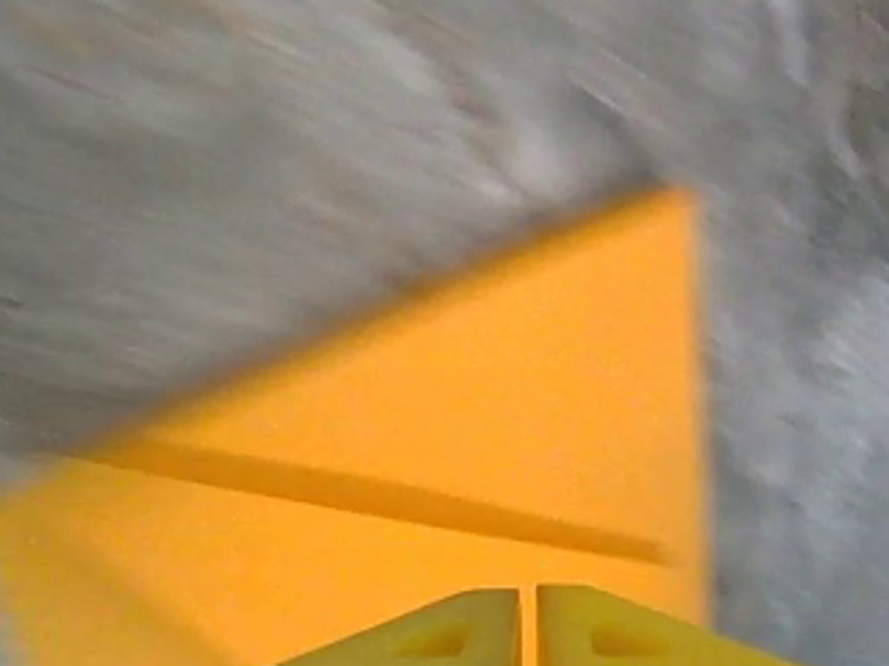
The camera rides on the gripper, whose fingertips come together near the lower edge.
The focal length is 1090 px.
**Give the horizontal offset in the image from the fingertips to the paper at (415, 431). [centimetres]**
1.3 centimetres left

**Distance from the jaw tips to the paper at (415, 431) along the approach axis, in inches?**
1.6 inches

